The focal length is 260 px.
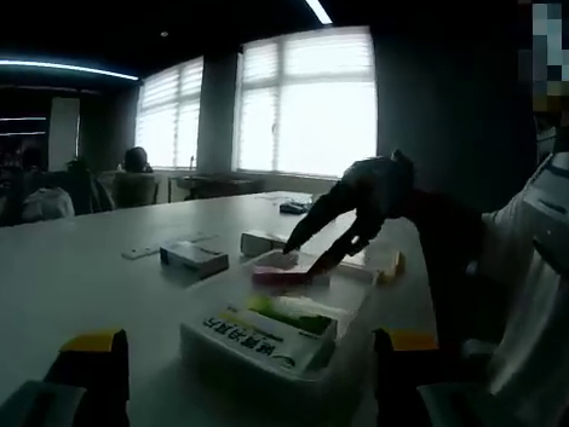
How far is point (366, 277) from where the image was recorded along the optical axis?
49.1 centimetres

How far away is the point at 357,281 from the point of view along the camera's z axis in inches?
18.67

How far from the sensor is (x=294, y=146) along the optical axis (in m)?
2.90

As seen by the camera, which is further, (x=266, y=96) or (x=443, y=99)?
(x=266, y=96)

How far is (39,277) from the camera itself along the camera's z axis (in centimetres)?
29.9

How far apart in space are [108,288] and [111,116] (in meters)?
6.12

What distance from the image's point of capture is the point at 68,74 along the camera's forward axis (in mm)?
3147

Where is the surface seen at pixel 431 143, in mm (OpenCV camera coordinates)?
(1450, -674, 2143)

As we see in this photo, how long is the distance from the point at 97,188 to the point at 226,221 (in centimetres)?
83.9

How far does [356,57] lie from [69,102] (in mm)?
6149

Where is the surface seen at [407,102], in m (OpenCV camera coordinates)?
(1.260, -1.102, 2.195)

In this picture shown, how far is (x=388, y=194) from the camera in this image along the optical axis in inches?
11.89

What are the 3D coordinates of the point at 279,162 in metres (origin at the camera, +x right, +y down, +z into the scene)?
(-0.060, -0.604, 3.022)

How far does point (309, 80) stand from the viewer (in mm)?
2688

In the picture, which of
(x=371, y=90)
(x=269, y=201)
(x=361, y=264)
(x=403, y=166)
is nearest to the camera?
(x=403, y=166)

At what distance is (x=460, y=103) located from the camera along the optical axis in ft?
6.27

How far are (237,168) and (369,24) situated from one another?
249.1 cm

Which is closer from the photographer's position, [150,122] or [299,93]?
[299,93]

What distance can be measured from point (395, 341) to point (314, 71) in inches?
121.33

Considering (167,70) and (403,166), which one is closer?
(403,166)

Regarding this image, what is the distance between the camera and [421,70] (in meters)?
2.05

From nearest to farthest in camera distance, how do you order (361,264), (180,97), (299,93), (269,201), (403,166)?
(403,166) < (361,264) < (269,201) < (299,93) < (180,97)

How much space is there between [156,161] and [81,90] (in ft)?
10.05
